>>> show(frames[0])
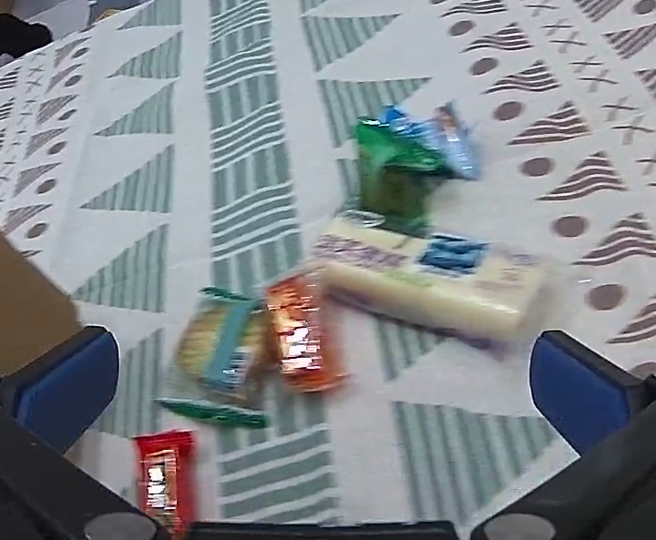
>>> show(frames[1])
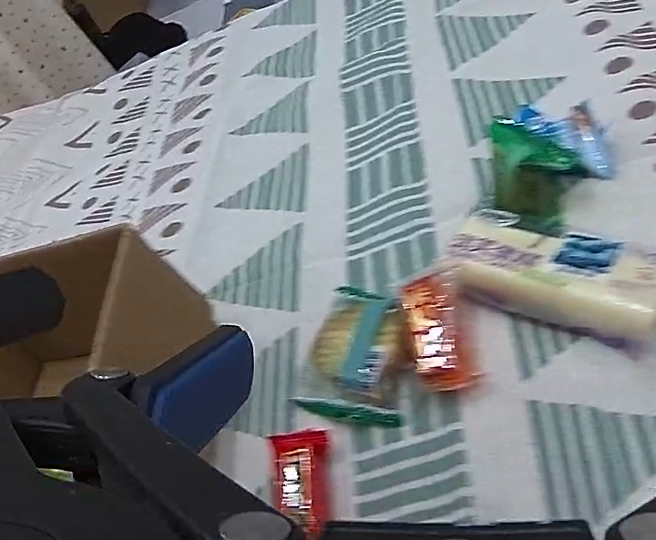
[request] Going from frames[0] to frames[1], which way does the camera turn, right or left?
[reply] Left.
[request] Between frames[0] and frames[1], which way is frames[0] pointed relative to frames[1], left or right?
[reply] Right.
